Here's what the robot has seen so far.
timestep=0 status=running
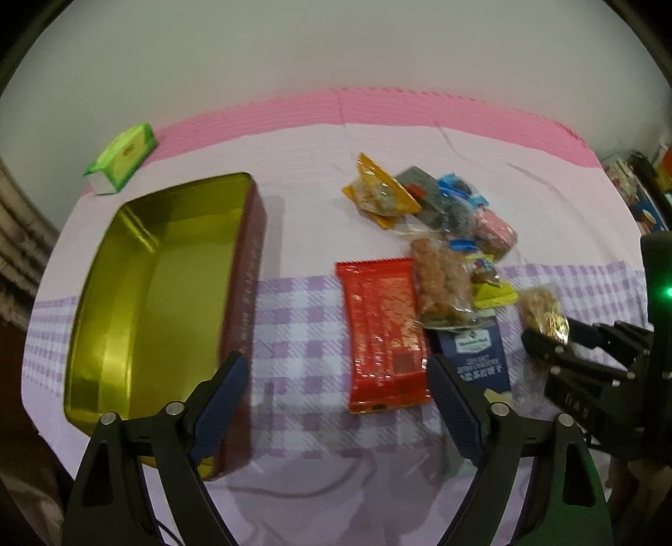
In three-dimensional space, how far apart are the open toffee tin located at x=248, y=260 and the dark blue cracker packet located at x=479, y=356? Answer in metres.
0.183 meters

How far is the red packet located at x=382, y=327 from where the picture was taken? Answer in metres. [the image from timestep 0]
0.178 meters

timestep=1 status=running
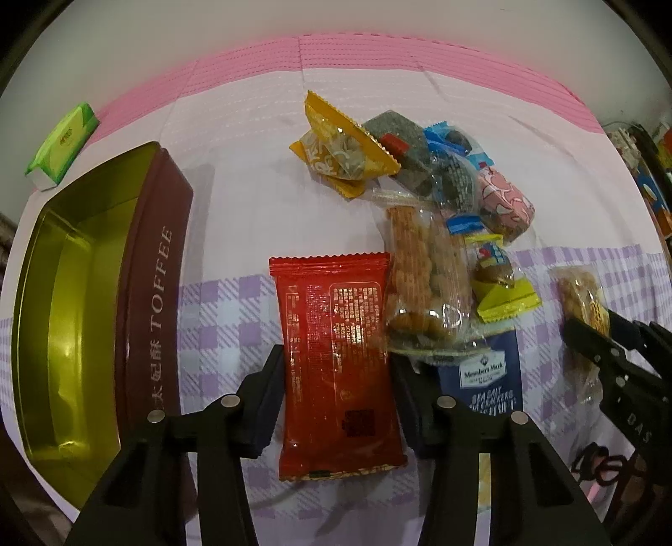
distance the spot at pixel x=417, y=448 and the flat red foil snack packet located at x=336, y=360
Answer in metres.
0.051 meters

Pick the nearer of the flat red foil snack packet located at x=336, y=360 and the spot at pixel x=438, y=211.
The flat red foil snack packet located at x=336, y=360

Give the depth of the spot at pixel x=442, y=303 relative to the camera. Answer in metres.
0.109 meters

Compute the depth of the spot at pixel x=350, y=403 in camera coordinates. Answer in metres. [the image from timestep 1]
0.098 meters

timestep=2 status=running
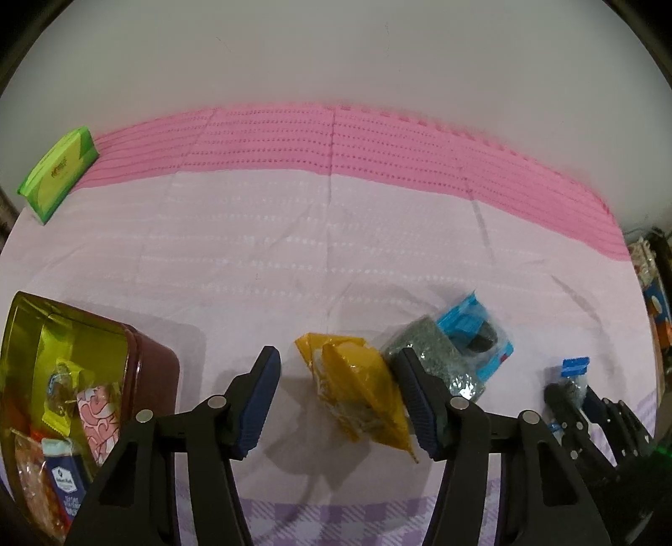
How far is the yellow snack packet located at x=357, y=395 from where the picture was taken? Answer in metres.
0.101 meters

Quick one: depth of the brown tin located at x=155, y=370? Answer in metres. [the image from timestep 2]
0.104 meters

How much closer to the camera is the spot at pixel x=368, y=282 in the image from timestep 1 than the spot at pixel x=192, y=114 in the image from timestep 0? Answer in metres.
0.268 meters

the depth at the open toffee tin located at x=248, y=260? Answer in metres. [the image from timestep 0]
0.183 meters

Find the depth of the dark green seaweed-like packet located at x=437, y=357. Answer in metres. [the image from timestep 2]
0.123 meters

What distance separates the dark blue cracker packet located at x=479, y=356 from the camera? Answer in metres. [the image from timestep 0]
0.159 meters

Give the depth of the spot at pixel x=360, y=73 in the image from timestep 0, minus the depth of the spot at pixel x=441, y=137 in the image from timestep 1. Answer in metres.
0.207 meters

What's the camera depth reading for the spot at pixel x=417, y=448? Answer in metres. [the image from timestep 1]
0.062 meters

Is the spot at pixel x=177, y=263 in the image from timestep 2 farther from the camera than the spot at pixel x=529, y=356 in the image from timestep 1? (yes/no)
Yes

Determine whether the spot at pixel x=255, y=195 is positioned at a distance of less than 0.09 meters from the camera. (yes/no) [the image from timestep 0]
No

